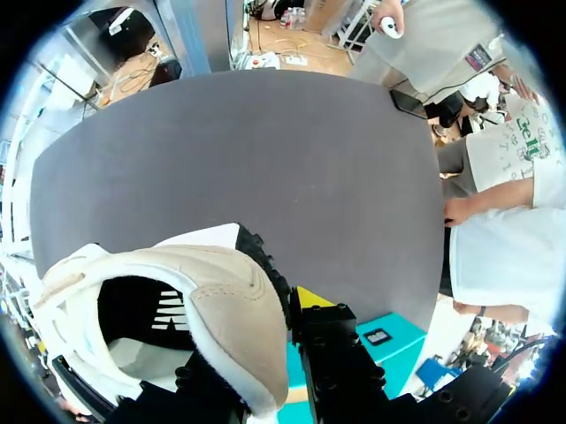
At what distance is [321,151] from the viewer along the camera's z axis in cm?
36.7

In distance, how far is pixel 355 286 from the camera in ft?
1.246

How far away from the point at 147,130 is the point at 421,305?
2.936 ft

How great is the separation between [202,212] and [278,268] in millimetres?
181

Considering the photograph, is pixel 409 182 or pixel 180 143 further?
pixel 409 182

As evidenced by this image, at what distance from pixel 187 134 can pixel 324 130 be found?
0.958 feet

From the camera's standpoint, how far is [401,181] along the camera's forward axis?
0.399 m

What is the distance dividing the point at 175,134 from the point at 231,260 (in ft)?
1.213

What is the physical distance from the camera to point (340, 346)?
6.2 cm

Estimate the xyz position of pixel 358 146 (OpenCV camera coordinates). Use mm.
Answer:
(176, -160, 380)

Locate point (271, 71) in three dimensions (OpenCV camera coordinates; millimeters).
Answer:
(-23, -347, 351)

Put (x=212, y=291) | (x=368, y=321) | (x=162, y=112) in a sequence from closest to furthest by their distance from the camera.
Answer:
(x=212, y=291), (x=162, y=112), (x=368, y=321)

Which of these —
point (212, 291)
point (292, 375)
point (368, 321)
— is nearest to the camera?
point (212, 291)

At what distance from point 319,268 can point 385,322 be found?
0.243 m

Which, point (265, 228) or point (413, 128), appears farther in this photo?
point (413, 128)

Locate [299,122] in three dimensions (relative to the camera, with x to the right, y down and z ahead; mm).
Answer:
(38, -199, 361)

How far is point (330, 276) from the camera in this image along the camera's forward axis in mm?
370

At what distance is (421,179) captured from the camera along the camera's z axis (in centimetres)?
41.1

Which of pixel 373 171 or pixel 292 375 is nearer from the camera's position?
pixel 292 375

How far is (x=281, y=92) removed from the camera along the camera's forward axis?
1.165 feet

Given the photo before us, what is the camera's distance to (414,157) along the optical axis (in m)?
0.407

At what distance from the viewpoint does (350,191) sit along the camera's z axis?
0.376 meters
